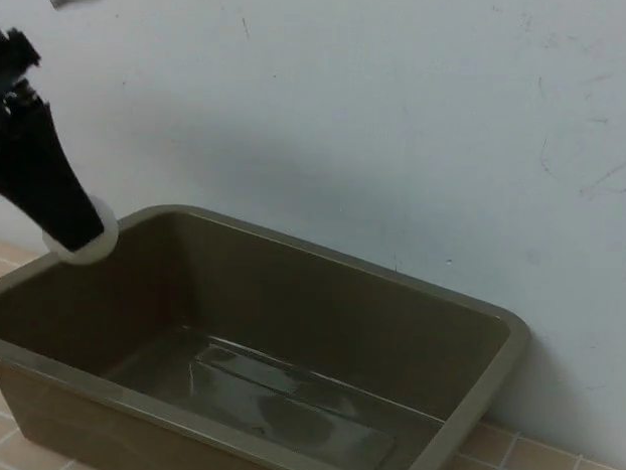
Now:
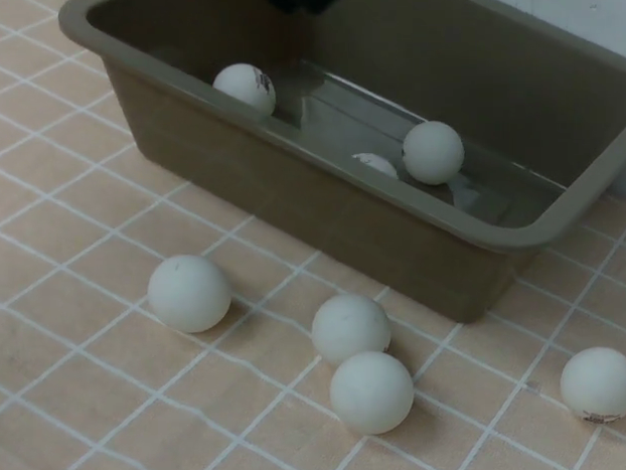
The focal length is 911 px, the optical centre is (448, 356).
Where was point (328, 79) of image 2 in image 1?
[212, 341]
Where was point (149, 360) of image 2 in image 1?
out of view
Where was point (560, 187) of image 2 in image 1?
[438, 421]
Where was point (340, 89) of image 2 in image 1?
[225, 350]
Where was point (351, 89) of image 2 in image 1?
[235, 349]
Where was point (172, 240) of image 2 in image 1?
out of view
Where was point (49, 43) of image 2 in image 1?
out of view
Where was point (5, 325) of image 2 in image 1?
out of view
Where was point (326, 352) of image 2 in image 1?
out of view
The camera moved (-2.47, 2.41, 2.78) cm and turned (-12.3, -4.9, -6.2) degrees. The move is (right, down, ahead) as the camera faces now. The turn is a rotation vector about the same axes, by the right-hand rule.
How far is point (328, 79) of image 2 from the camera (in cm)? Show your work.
In image 1: (212, 341)
Lens distortion: small
With the camera's turn undone = (212, 341) rotated by (12.3, 4.9, 6.2) degrees = (302, 122)
Disparity in y = 122 - 79 = 43 px
Pixels from centre = 122 - 356 = -234 px
Depth = (focal length · move down - pixels from centre · move ahead) / disparity = (911 · 2.41 - (-234) · 2.78) / 43 = (2195.51 - (-650.52)) / 43 = 2846.03 / 43 = 66.2 cm
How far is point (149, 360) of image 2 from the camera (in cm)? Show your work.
In image 1: out of view, so can't triangulate
Depth ≈ 45.4 cm
